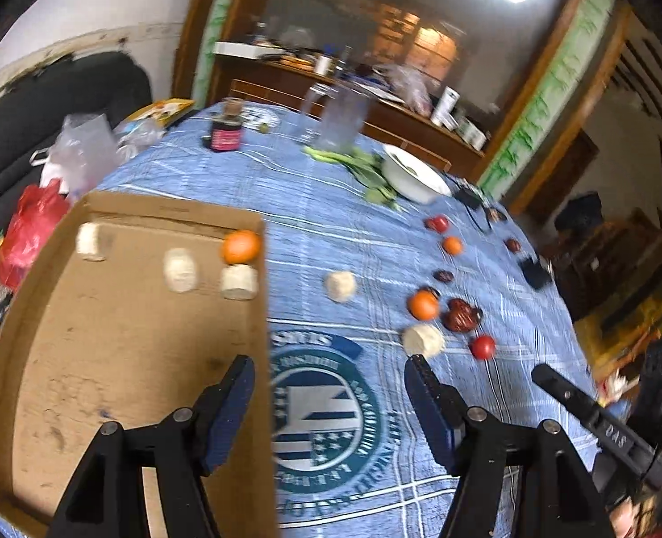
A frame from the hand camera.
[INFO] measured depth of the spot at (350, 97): 409mm
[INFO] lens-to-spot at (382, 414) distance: 204mm
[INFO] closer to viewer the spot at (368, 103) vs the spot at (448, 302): the spot at (448, 302)
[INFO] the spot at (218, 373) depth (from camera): 180mm
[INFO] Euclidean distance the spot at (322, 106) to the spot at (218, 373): 1020mm
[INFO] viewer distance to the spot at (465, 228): 511mm
